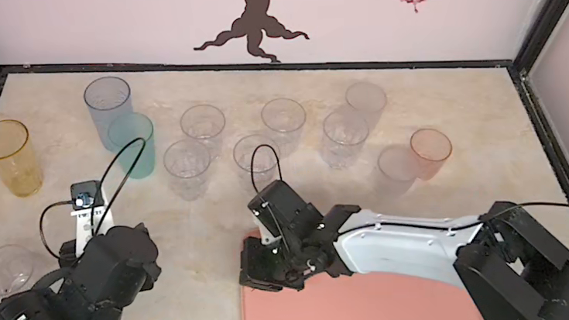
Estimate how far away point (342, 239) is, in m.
0.654
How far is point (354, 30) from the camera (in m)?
1.235
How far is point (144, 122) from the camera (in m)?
1.008
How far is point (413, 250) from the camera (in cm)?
57.7
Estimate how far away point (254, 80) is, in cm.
122.1
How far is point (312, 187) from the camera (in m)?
1.061
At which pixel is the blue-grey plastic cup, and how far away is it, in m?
(107, 99), 1.043 m
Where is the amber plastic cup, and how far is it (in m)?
(11, 153), 0.921 m
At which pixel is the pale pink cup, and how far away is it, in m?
(397, 164), 0.988 m
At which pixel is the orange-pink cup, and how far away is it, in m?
(431, 148), 1.006 m
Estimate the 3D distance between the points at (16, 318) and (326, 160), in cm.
67.8
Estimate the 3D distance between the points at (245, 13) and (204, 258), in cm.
52.1
